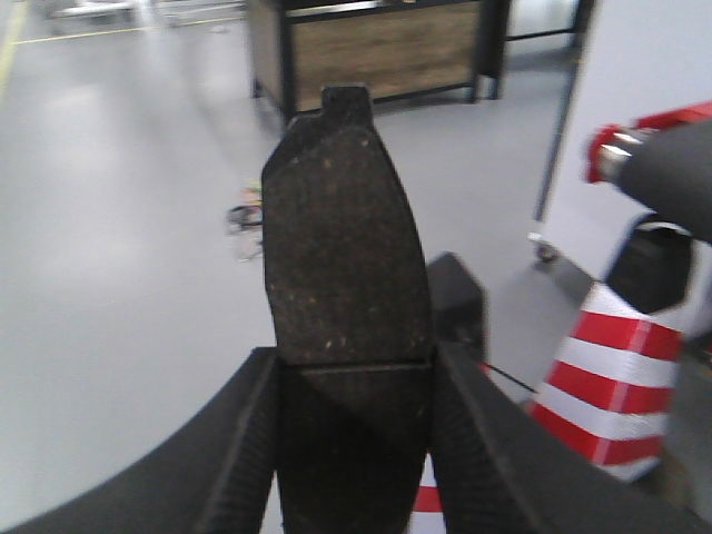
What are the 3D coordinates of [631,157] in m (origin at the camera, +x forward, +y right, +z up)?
(0.794, 0.397, 0.132)

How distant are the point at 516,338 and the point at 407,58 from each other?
1.676 metres

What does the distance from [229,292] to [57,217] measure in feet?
2.869

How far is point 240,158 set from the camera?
2.548 m

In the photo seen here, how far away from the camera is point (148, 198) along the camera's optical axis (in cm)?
225.5

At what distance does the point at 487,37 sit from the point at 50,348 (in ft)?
8.060

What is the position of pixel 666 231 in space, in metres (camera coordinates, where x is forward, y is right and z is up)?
(0.862, 0.487, 0.027)

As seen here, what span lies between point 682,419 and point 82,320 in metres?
1.662

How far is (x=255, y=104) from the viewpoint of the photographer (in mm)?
3097

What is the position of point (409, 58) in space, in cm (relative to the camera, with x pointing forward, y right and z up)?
(273.9, 27.3, 95.1)

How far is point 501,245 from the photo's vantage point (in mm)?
1966

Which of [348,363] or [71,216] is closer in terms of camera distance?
[348,363]

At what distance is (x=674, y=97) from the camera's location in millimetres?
1229

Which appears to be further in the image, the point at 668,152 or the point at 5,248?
the point at 5,248

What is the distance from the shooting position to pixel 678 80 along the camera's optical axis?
3.968 ft

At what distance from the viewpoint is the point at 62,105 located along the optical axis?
10.135 ft

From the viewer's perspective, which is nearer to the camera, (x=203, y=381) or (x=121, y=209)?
(x=203, y=381)

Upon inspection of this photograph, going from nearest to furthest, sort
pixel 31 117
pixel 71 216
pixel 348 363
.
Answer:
pixel 348 363
pixel 71 216
pixel 31 117

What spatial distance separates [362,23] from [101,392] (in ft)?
6.294

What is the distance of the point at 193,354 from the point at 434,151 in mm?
1531

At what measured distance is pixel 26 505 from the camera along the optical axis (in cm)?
118.3

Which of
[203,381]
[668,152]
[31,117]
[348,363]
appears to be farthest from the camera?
[31,117]

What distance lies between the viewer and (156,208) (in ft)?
7.184
